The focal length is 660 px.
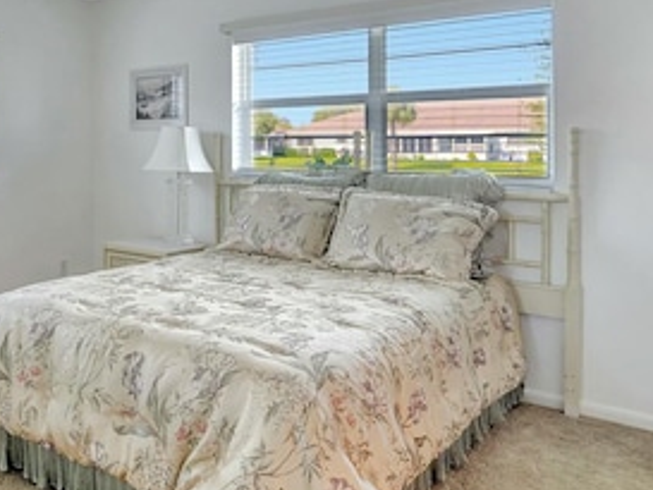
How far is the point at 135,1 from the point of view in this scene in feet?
14.6

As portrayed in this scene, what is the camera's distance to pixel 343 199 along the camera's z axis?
138 inches

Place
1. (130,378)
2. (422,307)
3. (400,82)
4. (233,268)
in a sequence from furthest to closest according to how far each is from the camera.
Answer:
1. (400,82)
2. (233,268)
3. (422,307)
4. (130,378)

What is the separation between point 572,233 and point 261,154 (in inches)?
68.8

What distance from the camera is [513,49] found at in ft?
11.5

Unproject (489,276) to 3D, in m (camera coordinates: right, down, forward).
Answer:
(0.69, 0.12, 3.36)

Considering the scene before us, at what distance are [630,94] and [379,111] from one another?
3.77 ft

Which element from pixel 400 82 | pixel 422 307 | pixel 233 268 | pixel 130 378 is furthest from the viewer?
pixel 400 82

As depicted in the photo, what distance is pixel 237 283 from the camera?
9.38 ft

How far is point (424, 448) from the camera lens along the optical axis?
239cm

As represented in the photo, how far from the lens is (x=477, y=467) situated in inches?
113

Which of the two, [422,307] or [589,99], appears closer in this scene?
[422,307]

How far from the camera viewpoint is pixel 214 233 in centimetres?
434

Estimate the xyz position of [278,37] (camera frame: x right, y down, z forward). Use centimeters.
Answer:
(-29, -127, 396)

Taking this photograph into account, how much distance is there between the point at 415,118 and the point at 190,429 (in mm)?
2355

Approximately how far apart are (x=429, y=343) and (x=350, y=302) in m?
0.30

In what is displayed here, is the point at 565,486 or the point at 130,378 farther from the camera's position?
the point at 565,486

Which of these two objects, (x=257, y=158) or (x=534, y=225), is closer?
(x=534, y=225)

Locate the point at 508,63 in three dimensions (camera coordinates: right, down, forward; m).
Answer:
(0.86, -0.92, 3.52)

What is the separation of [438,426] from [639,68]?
1.87 metres

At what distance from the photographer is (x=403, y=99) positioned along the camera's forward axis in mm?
3748

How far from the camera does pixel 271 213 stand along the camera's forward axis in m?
3.56

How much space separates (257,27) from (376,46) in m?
0.75
